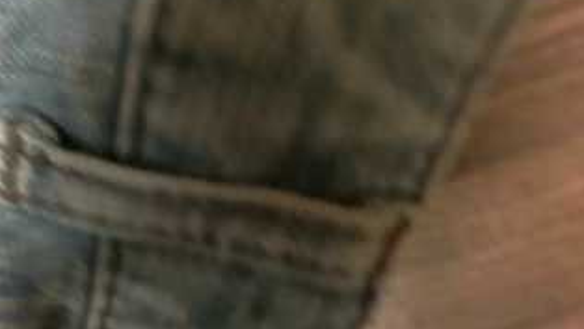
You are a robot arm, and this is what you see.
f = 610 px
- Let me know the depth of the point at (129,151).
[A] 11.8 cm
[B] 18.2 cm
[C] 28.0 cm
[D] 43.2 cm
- A
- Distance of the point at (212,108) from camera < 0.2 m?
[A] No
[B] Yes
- B
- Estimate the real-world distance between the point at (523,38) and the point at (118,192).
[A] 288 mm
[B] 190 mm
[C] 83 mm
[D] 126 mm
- C
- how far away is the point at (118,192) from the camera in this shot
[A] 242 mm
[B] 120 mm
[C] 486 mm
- B
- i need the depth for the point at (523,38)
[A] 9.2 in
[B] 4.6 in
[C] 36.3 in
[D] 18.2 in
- B
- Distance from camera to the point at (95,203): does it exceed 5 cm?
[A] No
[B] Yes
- B
